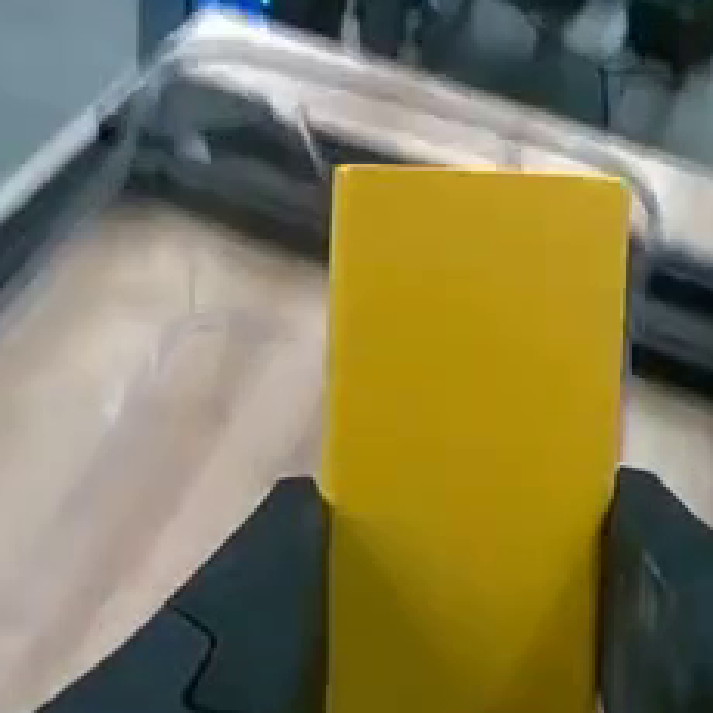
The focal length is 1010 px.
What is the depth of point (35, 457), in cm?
33.1
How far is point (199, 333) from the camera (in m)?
0.387
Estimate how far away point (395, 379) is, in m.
0.097
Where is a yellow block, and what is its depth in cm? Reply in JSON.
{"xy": [482, 255], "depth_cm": 9.7}
